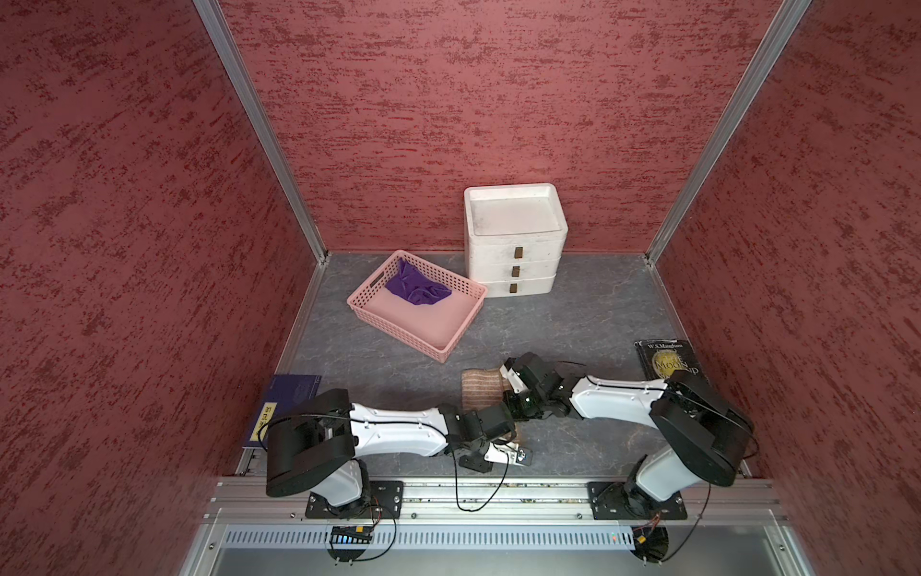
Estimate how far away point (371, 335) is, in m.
1.026
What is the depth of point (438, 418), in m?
0.582
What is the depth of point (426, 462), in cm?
80.5
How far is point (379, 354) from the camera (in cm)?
98.1
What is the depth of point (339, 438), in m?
0.434
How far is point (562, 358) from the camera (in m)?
0.984
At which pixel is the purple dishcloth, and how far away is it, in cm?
(410, 284), 110.0 cm
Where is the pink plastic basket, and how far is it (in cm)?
(435, 329), 103.9 cm
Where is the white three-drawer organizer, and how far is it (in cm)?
(512, 257), 97.7 cm
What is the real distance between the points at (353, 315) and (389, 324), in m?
0.146
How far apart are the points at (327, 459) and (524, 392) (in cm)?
47.1
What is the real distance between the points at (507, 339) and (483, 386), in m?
0.170
